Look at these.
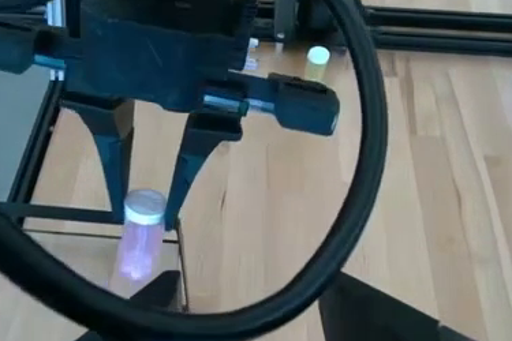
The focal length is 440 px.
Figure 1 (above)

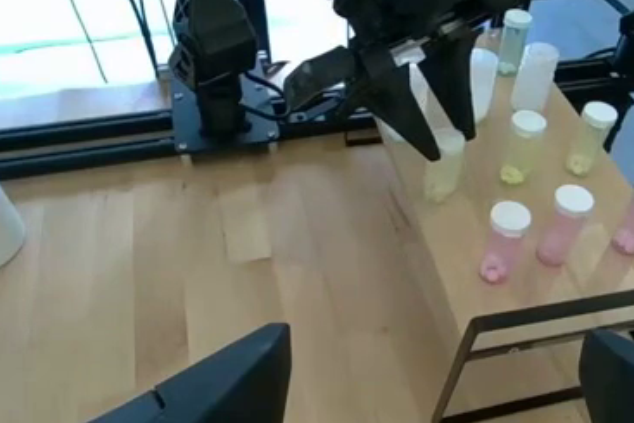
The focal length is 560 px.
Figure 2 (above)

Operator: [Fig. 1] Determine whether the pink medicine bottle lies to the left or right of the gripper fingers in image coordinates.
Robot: left
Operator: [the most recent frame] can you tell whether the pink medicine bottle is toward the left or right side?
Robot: right
